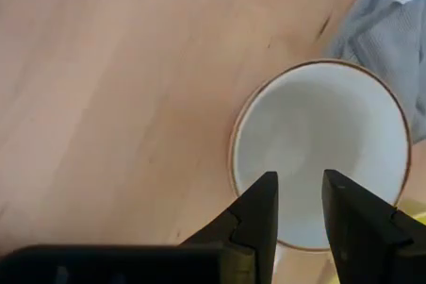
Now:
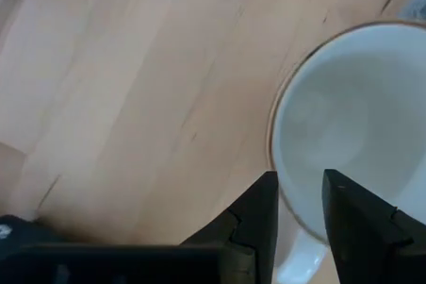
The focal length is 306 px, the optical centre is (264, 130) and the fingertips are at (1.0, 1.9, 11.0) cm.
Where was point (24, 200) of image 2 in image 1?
out of view
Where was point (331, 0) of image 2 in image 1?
[274, 28]
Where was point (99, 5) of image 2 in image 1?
[47, 30]
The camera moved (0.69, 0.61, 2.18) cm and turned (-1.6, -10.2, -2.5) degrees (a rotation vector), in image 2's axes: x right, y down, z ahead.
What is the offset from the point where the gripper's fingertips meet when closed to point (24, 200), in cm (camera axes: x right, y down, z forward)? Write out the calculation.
In image 1: out of view, so can't triangulate
Depth ~ 22.1 cm
Right of the camera ~ -17.5 cm
Down from the camera ~ 5.1 cm
Offset = (right, down, depth) - fingertips = (-17.5, 5.1, 22.1) - (1.0, 1.9, 11.0) = (-18.5, 3.2, 11.1) cm
Between the fingers? no
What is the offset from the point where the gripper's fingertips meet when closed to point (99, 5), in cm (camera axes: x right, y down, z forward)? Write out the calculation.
In image 1: (47, 30)
Lens distortion: small
Without the rotation = (47, 30) rotated by (1.6, 10.2, 2.5) degrees = (123, 23)
Parallax in x = 123 - 99 = 24 px
Pixels from centre = 123 - 264 = -141 px
Depth = (focal length * move right - pixels from centre * move ahead) / parallax = (306 * 0.69 - (-141) * 2.18) / 24 = (211.14 - (-307.38)) / 24 = 518.52 / 24 = 21.6 cm
Right of the camera ~ -11.8 cm
Down from the camera ~ -8.9 cm
Offset = (right, down, depth) - fingertips = (-11.8, -8.9, 21.6) - (1.0, 1.9, 11.0) = (-12.8, -10.8, 10.6) cm
Between the fingers? no
